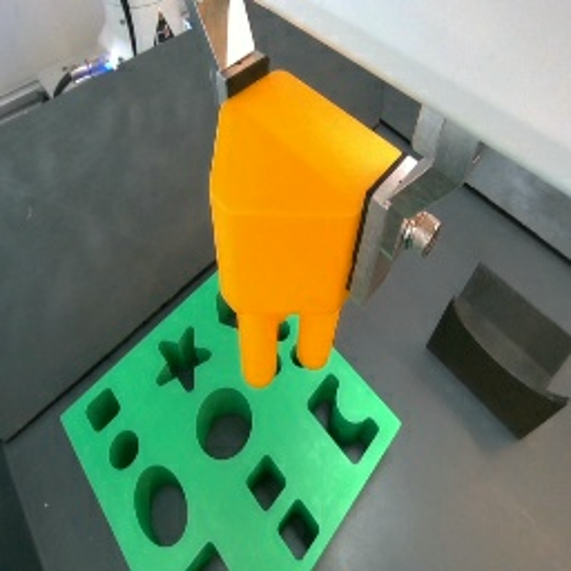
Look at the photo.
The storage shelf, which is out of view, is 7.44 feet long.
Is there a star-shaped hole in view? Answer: Yes, there is a star-shaped hole.
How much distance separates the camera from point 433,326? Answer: ~17.3 inches
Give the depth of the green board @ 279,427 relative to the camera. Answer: ~13.0 inches
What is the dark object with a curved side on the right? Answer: It looks like a dark block with a curved side, resting on the grey surface.
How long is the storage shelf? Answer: The storage shelf is 7.44 feet long.
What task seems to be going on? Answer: Fitting a piece into a shape-sorting board.
